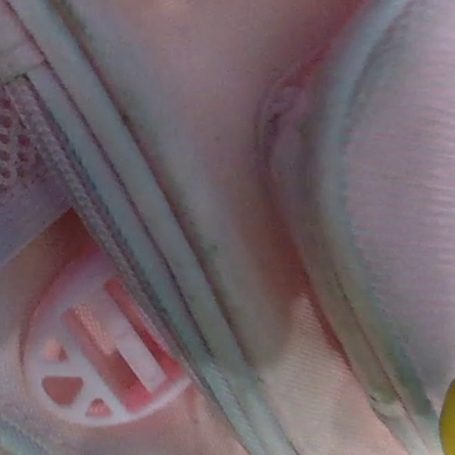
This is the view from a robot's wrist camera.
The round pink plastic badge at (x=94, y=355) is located 19 millimeters from the end effector's fingertips.
